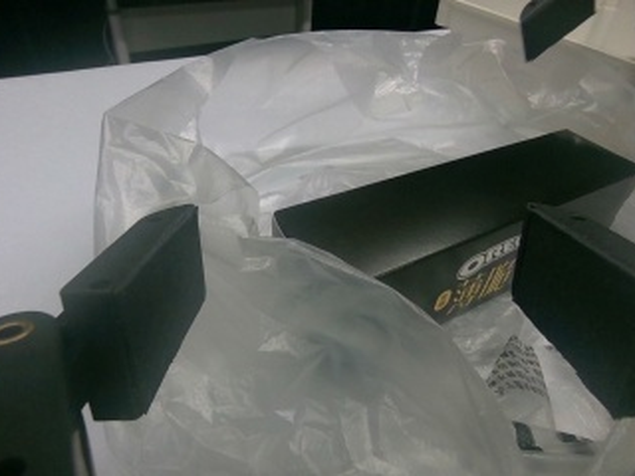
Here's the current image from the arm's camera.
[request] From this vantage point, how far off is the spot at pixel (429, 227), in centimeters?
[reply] 16.7 centimeters
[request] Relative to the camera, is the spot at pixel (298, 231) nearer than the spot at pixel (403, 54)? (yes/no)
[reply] yes
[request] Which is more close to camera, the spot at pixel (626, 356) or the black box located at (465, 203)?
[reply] the spot at pixel (626, 356)
